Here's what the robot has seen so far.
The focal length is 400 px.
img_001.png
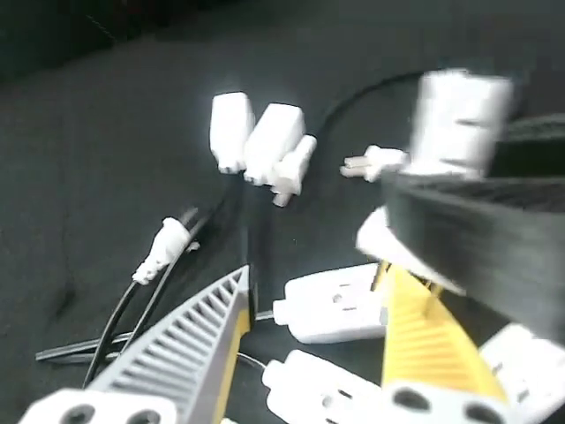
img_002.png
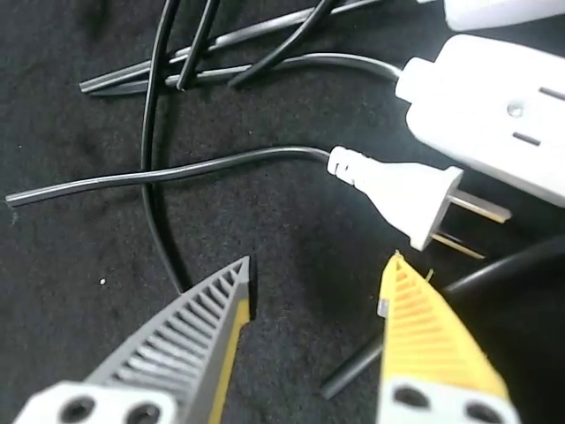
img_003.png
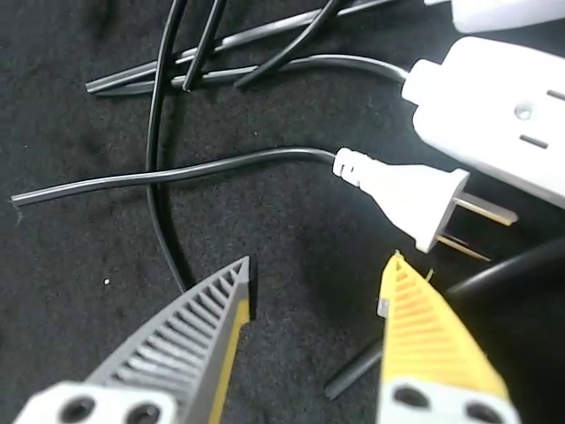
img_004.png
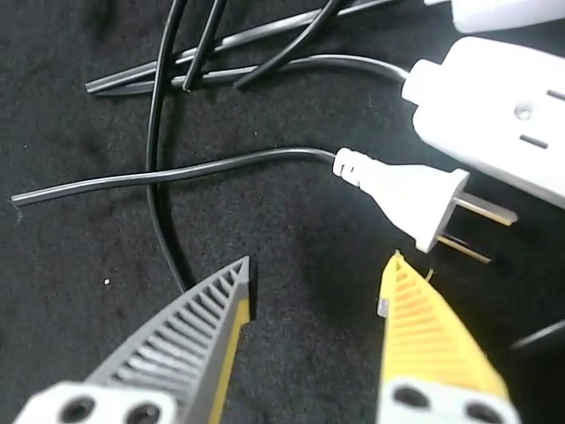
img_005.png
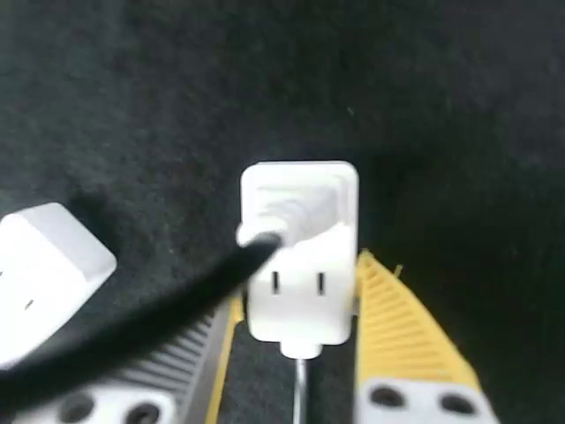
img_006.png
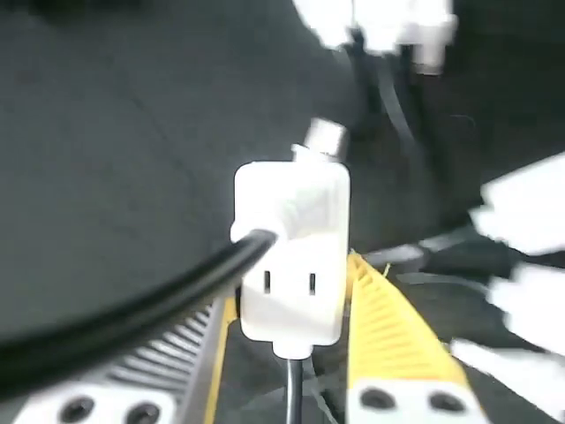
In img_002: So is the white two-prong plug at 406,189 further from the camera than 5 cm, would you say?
Yes.
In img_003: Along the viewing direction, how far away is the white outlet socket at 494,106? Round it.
About 10 cm.
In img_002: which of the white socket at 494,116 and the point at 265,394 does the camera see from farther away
The point at 265,394.
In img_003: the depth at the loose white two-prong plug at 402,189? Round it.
About 12 cm.
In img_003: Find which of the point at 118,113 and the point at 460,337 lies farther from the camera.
The point at 118,113.
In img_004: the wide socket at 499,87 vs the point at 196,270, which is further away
The point at 196,270.
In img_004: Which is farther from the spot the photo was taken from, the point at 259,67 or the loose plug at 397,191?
The point at 259,67.
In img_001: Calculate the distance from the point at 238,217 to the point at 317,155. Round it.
About 7 cm.
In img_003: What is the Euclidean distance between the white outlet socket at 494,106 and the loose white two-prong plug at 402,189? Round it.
About 3 cm.
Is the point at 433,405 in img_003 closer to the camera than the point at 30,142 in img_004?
Yes.
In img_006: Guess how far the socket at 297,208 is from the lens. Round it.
About 11 cm.
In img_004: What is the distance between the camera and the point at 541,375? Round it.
About 11 cm.
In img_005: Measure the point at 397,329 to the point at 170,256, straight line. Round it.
About 8 cm.
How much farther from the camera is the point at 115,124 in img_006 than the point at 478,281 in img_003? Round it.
15 cm.
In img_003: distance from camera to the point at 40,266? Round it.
About 18 cm.
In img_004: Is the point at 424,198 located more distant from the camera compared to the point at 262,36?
No.
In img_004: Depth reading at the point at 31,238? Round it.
About 19 cm.
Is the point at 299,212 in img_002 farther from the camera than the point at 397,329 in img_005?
Yes.
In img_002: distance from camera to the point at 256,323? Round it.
About 14 cm.
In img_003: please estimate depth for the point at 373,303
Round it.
About 13 cm.
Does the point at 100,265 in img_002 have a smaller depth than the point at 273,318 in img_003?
No.
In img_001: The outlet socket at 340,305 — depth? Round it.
About 20 cm.
